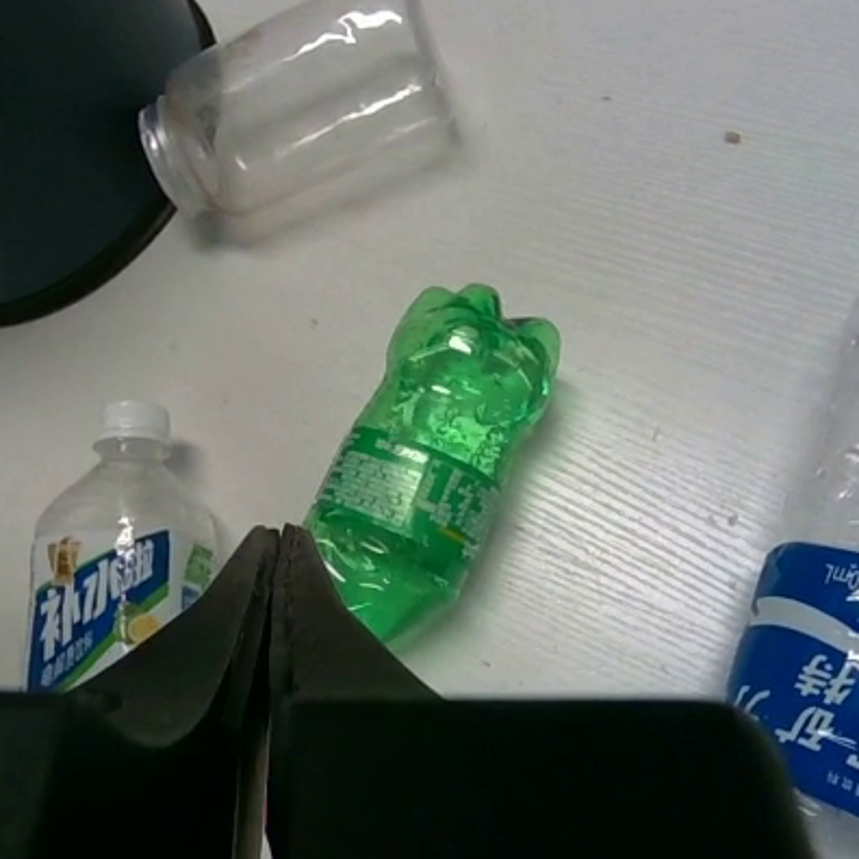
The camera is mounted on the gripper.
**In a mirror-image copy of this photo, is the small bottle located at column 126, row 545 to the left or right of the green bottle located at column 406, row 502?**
right

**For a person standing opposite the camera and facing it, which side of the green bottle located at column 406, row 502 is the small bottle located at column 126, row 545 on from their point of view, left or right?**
right

